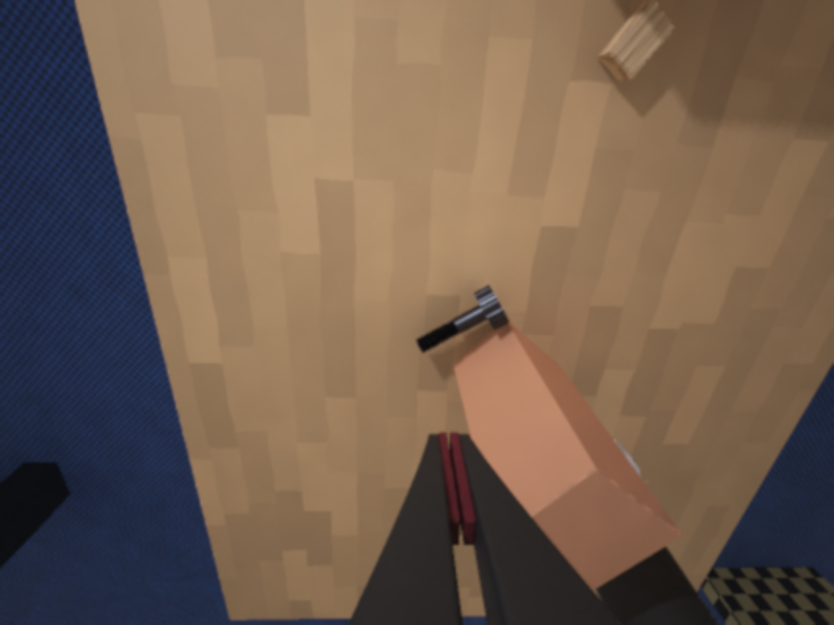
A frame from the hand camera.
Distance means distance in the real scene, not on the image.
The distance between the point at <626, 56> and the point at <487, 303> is 15 cm.
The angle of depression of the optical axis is 66 deg.
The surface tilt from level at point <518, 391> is 90 deg.
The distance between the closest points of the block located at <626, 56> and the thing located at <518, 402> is 15 cm.
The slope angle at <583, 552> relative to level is 0 deg.
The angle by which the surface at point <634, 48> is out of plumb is 90 deg.
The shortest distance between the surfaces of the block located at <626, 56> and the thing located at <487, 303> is 14 cm.
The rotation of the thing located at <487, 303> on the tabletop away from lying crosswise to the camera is 30 deg.
